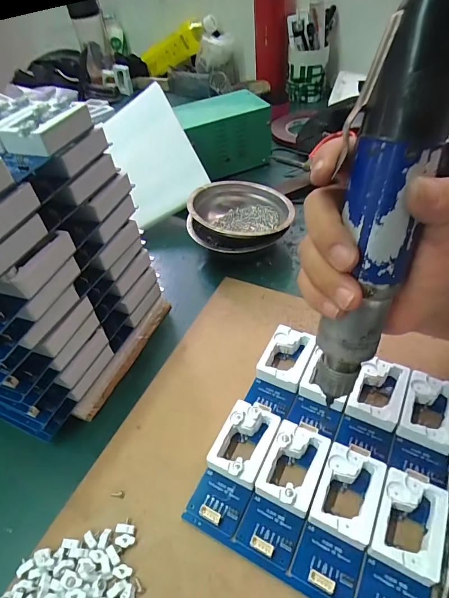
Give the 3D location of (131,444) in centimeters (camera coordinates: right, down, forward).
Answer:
(-8.0, 12.5, 31.7)

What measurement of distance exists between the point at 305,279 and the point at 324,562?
19.0 cm

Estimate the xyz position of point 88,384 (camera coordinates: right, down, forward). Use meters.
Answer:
(-0.127, 0.080, 0.345)

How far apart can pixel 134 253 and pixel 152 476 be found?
0.206 meters

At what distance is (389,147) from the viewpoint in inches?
6.56

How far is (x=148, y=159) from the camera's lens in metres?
0.538

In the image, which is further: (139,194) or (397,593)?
(139,194)

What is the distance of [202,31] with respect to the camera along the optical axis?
0.748m

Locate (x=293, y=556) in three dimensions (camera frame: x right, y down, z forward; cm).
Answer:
(4.7, 17.3, 24.9)

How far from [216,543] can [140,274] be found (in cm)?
24.7

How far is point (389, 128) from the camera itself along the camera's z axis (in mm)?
165

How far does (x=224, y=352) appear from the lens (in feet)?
1.229

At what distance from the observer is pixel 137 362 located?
1.249 feet

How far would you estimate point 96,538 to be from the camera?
26.6 cm

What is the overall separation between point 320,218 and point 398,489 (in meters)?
0.201

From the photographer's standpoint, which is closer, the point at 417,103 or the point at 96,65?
the point at 417,103

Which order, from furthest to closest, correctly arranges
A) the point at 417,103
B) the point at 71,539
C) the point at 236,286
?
1. the point at 236,286
2. the point at 71,539
3. the point at 417,103

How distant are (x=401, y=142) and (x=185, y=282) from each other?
1.031 feet

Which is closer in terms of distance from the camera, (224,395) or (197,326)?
(224,395)

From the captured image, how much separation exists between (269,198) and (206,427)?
0.301 meters

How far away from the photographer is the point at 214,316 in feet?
1.340

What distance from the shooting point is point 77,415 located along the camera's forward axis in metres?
0.336

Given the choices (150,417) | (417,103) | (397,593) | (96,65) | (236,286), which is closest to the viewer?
(417,103)
